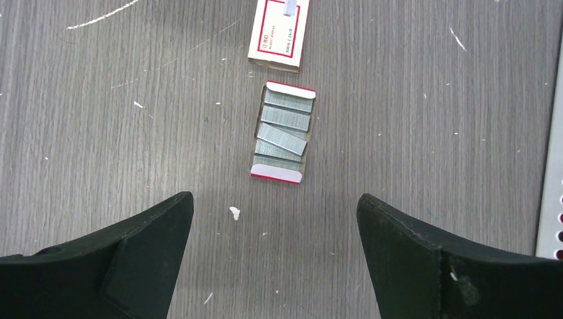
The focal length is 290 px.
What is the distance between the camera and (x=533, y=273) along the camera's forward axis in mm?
47

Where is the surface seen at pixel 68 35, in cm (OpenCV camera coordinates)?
(-15.1, -9.2, 20.4)

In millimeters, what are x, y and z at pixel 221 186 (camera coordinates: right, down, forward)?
(-42, 17, 215)

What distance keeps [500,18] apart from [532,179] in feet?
0.482

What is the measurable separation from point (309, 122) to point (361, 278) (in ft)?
0.424

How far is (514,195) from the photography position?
0.249 meters

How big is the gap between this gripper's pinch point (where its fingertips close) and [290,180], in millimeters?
64

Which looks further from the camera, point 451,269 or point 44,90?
point 44,90

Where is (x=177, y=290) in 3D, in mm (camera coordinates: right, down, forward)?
(-73, 92, 207)

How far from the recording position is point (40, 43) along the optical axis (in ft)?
0.661

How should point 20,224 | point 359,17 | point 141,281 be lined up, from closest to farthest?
point 141,281
point 20,224
point 359,17

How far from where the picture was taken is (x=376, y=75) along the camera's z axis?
237 mm

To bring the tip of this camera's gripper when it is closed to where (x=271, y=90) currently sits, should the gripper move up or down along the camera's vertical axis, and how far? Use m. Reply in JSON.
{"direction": "up", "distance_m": 0.072}

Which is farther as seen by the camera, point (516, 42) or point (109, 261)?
point (516, 42)

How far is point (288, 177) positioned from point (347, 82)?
0.093 m

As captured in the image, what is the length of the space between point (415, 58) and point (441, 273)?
22.0cm

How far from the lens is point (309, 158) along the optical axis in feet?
0.739

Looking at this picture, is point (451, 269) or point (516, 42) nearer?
point (451, 269)

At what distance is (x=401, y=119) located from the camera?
238 millimetres

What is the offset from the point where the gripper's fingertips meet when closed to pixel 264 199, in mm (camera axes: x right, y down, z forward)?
(-7, 10, 69)

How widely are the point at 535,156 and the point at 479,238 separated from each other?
9.3 centimetres

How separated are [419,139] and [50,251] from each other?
0.808 ft

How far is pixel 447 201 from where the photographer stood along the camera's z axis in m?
0.240

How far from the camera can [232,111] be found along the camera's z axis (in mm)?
218

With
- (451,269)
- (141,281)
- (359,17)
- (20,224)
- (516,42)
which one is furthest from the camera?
(516,42)

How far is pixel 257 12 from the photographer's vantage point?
21.3 cm

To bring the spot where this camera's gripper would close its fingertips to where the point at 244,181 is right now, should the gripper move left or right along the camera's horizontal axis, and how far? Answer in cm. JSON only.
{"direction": "left", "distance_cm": 2.2}
